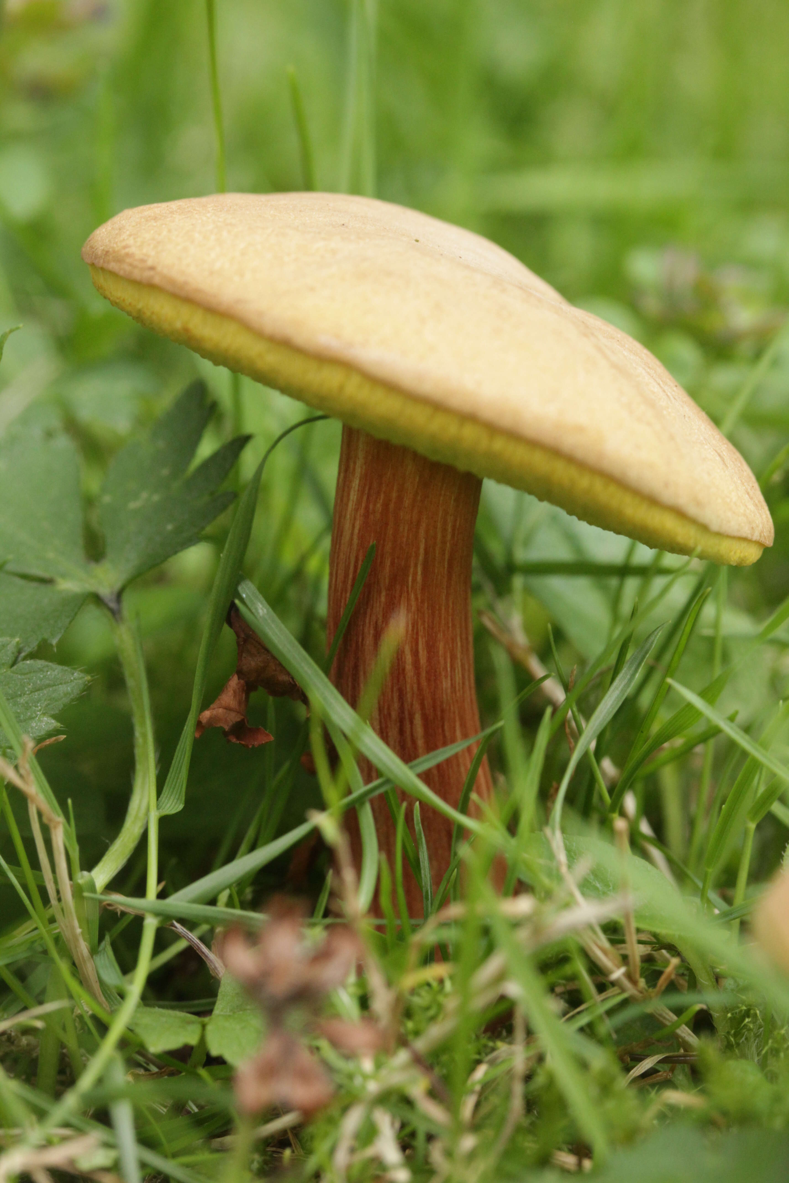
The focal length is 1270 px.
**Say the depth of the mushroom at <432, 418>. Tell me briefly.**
Approximately 11.3 cm.

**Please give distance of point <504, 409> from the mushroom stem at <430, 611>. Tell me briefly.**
Roughly 4.4 cm in a straight line.

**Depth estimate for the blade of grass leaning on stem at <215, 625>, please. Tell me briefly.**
I'd estimate 14.1 cm.

